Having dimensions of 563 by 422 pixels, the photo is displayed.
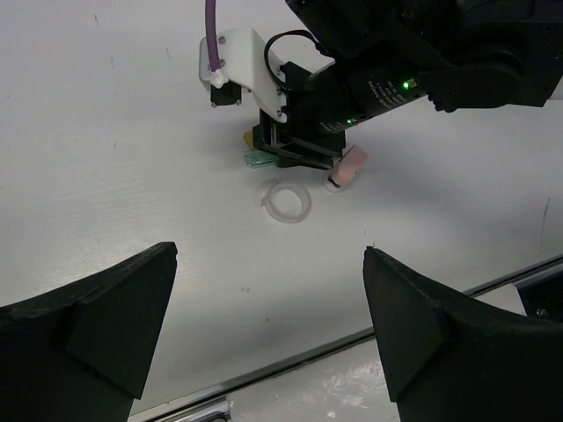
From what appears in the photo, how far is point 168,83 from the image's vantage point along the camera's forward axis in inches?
15.93

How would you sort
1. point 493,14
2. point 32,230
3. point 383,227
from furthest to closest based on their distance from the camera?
point 383,227, point 32,230, point 493,14

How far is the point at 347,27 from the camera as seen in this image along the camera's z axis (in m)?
0.215

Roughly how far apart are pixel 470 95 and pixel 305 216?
0.230 metres

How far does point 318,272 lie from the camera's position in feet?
1.321

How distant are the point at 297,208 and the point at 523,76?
10.14 inches

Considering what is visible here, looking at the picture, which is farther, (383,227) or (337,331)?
(383,227)

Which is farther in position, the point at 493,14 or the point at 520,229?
the point at 520,229

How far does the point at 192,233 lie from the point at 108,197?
93 millimetres

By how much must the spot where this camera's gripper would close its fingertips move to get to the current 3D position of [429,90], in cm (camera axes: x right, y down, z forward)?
(10.4, -9.9, 7.7)

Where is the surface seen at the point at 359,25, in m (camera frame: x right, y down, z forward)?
(0.048, -0.117, 0.212)

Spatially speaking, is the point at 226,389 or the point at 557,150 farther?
the point at 557,150

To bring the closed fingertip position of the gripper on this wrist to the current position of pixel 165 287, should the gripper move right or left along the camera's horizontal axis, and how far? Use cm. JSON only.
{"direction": "left", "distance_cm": 4.0}

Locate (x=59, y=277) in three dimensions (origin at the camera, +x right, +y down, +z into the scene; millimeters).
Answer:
(-214, 61, 330)

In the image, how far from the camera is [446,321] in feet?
0.243

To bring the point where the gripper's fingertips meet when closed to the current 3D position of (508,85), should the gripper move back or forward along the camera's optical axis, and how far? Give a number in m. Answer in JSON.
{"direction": "forward", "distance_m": 0.050}

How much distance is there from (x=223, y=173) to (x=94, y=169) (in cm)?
13.5

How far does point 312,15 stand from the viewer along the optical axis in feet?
0.703

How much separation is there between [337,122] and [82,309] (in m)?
0.251

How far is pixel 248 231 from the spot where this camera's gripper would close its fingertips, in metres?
0.243

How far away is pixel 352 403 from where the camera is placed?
37.5cm

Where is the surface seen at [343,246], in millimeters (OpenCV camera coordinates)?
(75, 39, 418)

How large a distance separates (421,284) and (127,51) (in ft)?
1.408

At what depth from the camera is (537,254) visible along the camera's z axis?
0.500 metres

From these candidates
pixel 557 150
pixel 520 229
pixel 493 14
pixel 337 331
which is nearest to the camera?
pixel 493 14

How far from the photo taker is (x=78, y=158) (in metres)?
0.359

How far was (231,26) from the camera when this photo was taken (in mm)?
446
